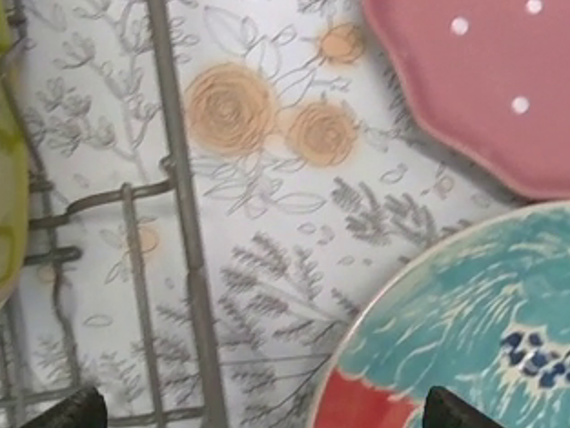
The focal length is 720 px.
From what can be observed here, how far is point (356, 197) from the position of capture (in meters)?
0.307

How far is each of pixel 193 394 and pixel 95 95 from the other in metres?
0.132

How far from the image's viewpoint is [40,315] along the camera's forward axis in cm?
29.4

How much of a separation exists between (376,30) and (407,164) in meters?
0.056

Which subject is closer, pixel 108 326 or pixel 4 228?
pixel 4 228

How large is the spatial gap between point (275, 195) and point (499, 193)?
0.313 feet

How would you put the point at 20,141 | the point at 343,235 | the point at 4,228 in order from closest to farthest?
1. the point at 4,228
2. the point at 20,141
3. the point at 343,235

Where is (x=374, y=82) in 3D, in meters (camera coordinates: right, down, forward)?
(0.038, -0.055, 0.314)

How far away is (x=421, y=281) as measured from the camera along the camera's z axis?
0.916ft

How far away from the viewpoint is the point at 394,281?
0.903 ft

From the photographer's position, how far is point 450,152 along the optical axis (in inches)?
12.26

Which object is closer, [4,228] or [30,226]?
[4,228]

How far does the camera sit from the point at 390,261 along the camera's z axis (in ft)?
0.999

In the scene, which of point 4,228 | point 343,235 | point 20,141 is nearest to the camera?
point 4,228

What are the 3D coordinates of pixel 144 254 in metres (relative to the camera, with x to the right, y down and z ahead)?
(-0.059, 0.017, 0.300)

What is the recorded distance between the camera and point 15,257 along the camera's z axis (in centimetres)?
23.1

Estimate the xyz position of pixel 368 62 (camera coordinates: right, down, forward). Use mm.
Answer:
(35, -63, 315)

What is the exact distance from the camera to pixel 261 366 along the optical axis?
0.973 feet

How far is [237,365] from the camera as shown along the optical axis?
0.971ft

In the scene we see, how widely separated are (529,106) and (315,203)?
0.096 m

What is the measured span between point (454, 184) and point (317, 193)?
0.058 meters

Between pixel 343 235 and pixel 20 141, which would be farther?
pixel 343 235

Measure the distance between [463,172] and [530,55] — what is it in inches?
2.13
